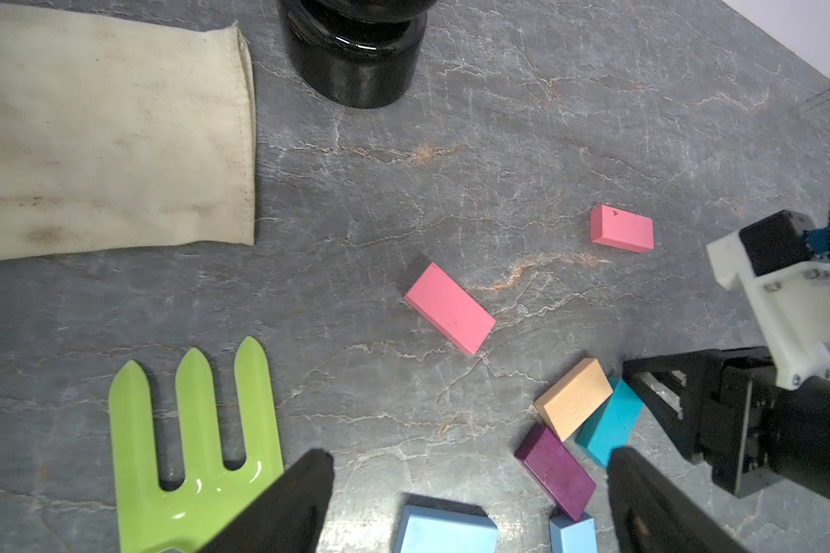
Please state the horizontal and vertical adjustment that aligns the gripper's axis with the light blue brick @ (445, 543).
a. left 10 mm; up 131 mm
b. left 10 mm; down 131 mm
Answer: b.
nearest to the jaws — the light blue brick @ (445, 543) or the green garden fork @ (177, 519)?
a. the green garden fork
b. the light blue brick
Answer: b.
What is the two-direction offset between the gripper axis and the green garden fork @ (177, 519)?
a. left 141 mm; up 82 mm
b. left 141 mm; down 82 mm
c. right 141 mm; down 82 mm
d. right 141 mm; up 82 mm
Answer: b.
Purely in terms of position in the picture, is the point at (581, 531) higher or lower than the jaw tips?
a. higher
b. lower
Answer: b.
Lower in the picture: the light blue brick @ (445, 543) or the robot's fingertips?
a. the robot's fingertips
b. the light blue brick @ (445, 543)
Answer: b.
